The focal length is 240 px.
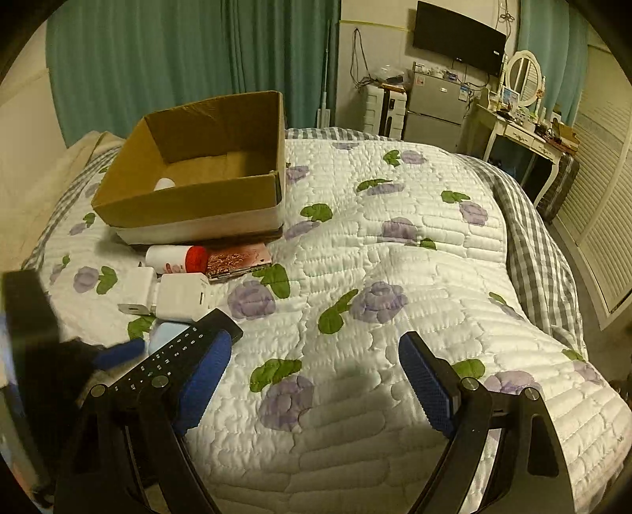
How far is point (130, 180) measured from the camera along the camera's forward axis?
0.244m

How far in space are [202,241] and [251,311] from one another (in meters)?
0.107

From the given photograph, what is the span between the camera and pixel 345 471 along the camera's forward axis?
3.52 inches

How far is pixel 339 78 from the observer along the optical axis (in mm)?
1507

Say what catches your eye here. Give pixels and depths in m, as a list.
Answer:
- floral quilt (395, 277): 0.193 m

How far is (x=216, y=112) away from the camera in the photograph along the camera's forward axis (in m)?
0.282

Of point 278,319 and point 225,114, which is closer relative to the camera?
point 278,319

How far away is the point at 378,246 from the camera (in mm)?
233

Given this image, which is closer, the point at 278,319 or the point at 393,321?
the point at 393,321

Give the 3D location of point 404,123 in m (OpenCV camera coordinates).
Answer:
(0.593, -0.948, 1.357)

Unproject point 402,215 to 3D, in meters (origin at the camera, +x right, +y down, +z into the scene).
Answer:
(0.091, -0.052, 0.241)

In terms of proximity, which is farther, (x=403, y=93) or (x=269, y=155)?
(x=403, y=93)

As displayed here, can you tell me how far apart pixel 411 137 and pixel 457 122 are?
1.190 feet

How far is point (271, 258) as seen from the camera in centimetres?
25.8

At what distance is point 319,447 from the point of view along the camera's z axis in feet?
0.363

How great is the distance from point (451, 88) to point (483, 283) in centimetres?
161.0

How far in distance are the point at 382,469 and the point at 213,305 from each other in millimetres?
208

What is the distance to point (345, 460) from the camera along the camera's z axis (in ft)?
0.313
